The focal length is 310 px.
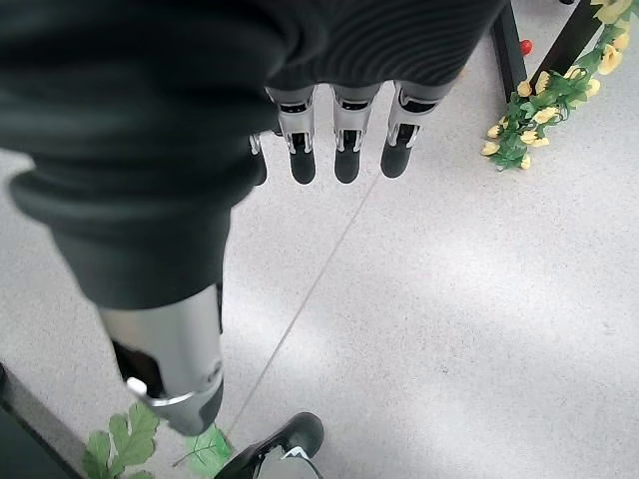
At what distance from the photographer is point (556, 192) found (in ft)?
1.639

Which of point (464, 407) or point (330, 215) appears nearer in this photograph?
point (464, 407)

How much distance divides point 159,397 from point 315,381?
415 millimetres

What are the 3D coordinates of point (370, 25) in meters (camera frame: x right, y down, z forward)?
(0.014, -0.048, 0.066)

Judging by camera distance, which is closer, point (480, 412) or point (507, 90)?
point (480, 412)

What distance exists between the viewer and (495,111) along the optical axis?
21.83 inches

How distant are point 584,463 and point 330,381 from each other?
1.098 ft

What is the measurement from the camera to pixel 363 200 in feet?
1.762

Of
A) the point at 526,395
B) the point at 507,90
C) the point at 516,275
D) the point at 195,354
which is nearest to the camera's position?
the point at 195,354

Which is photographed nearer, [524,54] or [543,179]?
[543,179]

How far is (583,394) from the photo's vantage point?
1.373 ft

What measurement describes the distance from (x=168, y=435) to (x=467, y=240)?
1.758 feet

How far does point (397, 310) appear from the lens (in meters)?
0.476

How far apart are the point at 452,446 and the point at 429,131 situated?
19.48 inches

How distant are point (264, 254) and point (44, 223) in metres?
0.477

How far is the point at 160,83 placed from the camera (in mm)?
44

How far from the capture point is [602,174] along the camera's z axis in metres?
0.499

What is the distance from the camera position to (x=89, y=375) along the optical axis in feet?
1.611

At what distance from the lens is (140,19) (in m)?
0.039

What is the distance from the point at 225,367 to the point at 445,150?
1.682 ft

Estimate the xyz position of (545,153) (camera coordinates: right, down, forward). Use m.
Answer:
(0.396, -0.169, 0.520)

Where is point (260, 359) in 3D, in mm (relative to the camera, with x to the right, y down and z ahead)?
(-68, 159, 480)

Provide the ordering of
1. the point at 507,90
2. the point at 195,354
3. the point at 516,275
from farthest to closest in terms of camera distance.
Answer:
the point at 507,90 → the point at 516,275 → the point at 195,354
